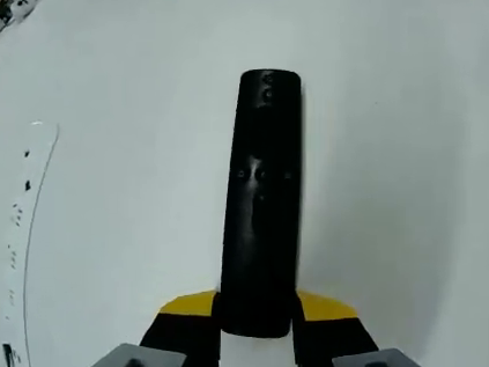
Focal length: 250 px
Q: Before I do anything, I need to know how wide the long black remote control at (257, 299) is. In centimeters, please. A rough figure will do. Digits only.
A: 4
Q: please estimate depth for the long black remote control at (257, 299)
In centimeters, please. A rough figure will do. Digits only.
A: 10
